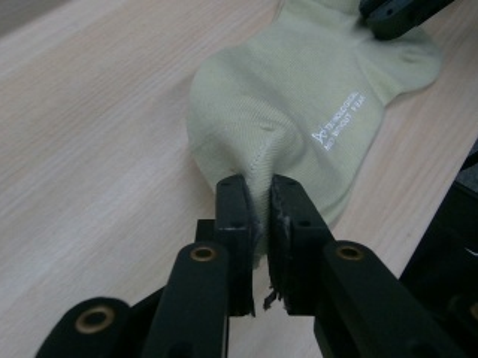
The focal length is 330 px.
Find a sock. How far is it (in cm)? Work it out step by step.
Position in the image: (302, 96)
Endpoints: (257, 35), (356, 169)
Size in the image = sqrt((356 - 257)**2 + (169 - 35)**2) = 167 px
Physical size ~ 8.7 cm
Distance = focal length * physical size / size in the image = 330 * 8.7 / 167 = 17.2 cm
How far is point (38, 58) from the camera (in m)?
0.15
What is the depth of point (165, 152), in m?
0.15
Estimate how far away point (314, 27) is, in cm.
18.3
